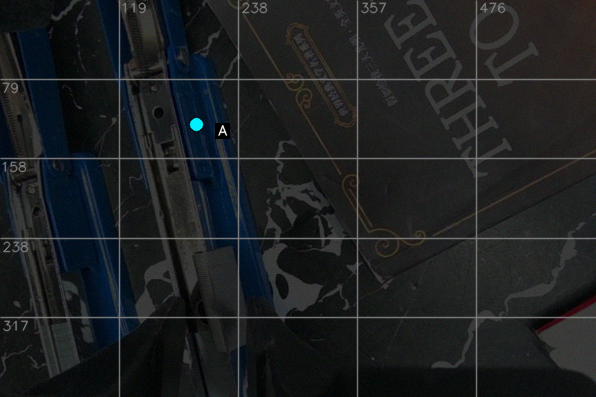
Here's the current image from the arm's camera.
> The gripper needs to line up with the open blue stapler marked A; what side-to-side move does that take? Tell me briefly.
Estimate: 0.2 inches left.
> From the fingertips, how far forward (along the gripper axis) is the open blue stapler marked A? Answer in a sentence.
The open blue stapler marked A is 1.9 inches ahead.
